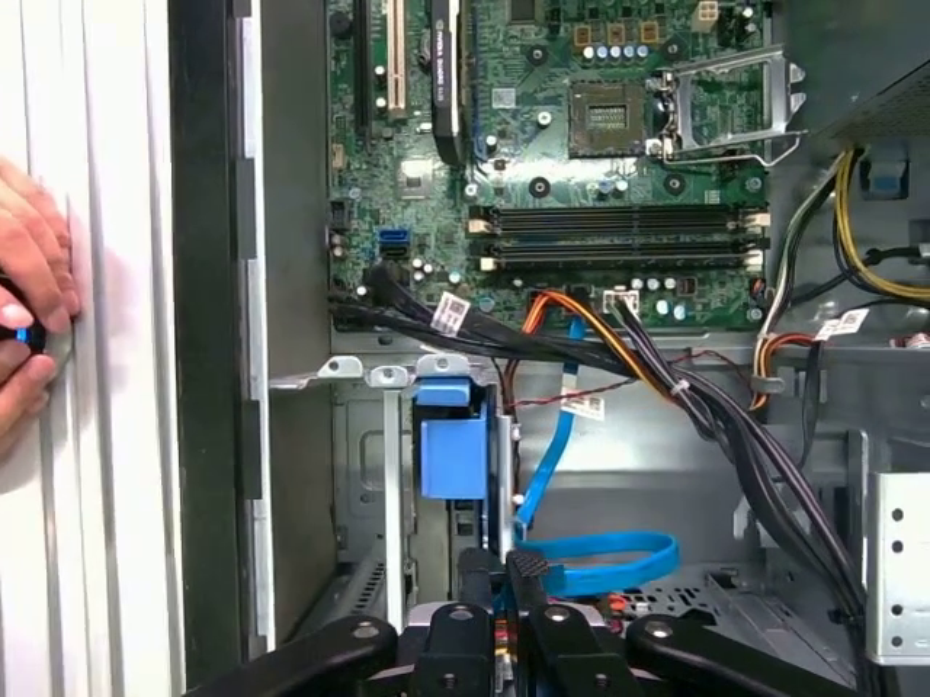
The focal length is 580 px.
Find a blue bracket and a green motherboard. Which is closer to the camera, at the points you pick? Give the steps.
Blue bracket: pixel (454, 442), depth ≈ 19.0 cm
Green motherboard: pixel (547, 192), depth ≈ 32.5 cm
Depths: 19.0 < 32.5
Closer: blue bracket
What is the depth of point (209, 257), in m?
0.18
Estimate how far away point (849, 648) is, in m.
0.21
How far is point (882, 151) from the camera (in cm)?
31.4
